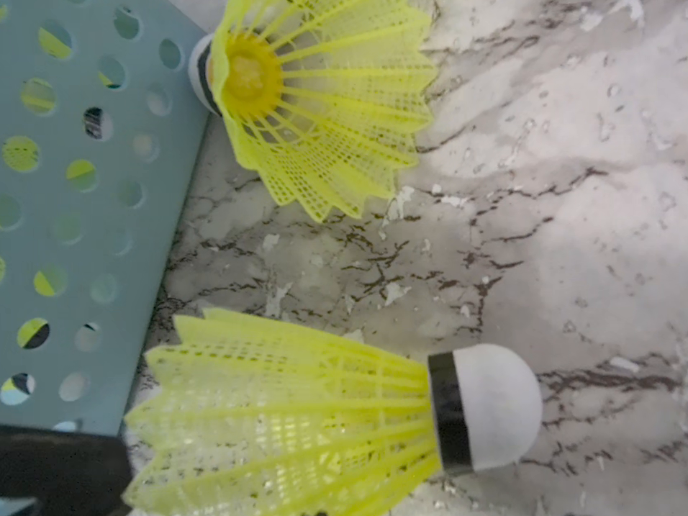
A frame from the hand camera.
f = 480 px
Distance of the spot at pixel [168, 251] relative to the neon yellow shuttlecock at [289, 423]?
0.101 m
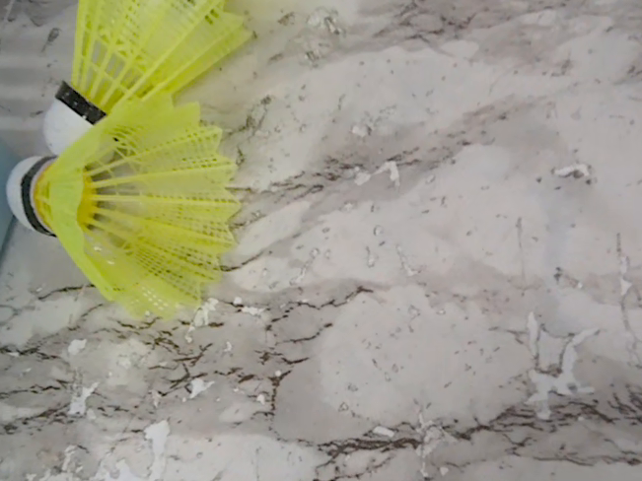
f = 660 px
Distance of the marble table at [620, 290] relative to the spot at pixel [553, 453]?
0.053 m
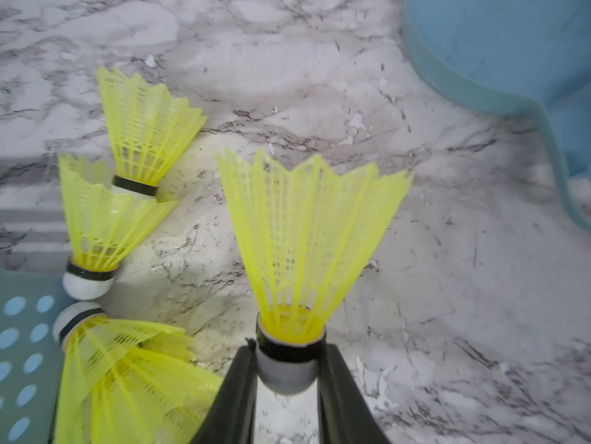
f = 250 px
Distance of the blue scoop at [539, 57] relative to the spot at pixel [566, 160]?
0.084 m
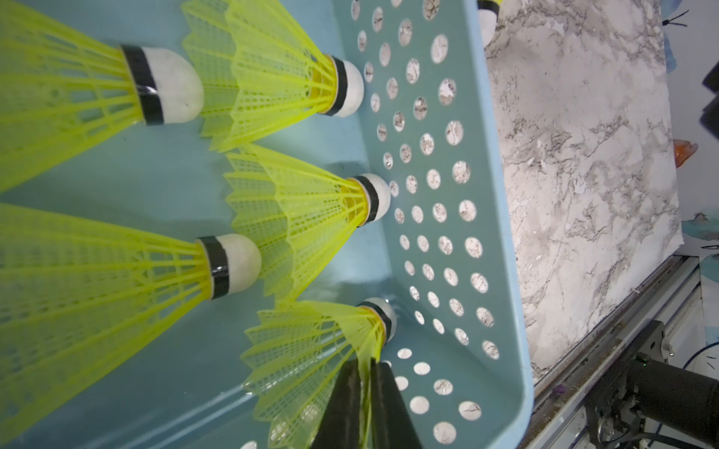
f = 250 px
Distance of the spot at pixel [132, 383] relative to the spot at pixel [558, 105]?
0.381 m
